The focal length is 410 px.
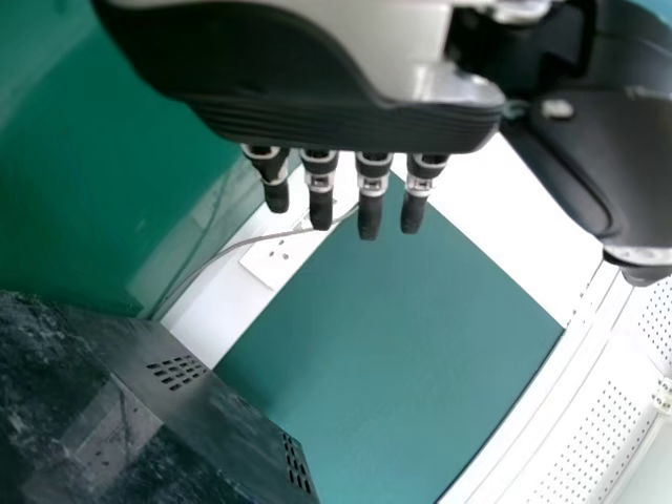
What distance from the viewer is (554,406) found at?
0.71 meters

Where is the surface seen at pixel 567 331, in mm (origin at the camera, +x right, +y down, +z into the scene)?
(441, 179, 736)

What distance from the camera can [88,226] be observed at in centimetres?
25.8

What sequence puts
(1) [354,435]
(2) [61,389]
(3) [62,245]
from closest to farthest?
(2) [61,389], (3) [62,245], (1) [354,435]

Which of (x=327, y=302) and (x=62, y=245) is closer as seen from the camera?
(x=62, y=245)

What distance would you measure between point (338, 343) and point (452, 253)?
0.26 metres

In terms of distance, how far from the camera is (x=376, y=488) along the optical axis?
653 mm

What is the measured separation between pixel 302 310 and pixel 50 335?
47.5 cm

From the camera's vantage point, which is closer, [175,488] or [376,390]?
[175,488]

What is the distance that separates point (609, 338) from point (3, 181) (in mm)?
969

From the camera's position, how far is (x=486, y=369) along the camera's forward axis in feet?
2.32

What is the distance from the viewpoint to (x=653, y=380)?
76.8cm

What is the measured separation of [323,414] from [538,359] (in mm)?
420

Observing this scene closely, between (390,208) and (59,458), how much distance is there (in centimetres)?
60.2

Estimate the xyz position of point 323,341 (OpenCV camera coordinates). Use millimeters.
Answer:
(-35, 165, 665)

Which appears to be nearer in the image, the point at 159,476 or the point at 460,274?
the point at 159,476

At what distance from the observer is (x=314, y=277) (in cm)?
67.2

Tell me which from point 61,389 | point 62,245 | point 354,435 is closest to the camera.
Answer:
point 61,389

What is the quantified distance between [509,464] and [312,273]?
533 mm

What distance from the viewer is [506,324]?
723mm

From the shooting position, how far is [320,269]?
0.68m

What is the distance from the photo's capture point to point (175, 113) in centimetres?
28.3

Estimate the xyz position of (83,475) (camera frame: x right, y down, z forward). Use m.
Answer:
(-0.107, 0.096, 0.131)
